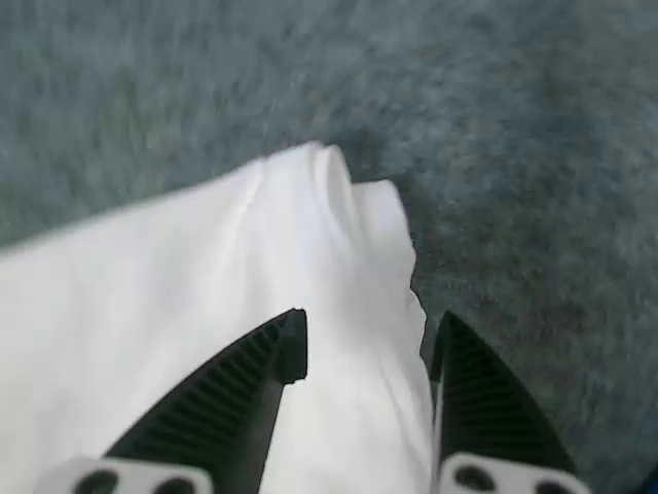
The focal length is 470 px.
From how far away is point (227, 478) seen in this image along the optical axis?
77mm

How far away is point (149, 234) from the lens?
0.192 metres

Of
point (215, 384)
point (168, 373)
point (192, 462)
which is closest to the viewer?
point (192, 462)

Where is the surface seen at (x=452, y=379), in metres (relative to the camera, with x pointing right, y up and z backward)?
(0.027, -0.029, -0.101)

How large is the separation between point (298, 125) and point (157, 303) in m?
0.093

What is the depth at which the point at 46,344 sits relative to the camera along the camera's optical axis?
0.624 ft

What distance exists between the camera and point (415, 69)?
0.197 m

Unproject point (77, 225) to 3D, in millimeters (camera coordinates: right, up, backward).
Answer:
(-101, 7, -192)

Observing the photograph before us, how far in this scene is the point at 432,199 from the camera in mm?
197

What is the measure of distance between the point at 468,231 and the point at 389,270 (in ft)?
0.125

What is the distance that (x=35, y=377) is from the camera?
18.9 cm

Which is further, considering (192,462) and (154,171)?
(154,171)

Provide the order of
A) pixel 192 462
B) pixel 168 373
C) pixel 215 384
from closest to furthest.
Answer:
pixel 192 462 → pixel 215 384 → pixel 168 373

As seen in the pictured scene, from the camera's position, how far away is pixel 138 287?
19.1 centimetres

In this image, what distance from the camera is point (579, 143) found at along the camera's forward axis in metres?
0.199

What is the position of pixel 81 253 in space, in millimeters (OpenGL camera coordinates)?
(-99, -4, -192)

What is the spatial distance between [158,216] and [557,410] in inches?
7.30

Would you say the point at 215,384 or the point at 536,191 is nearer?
the point at 215,384

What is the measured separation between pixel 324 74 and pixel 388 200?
5.9cm

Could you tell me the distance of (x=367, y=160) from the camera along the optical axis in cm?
19.6

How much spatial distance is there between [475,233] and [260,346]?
119 mm

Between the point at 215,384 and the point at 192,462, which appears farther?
the point at 215,384

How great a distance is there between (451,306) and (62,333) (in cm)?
16.0
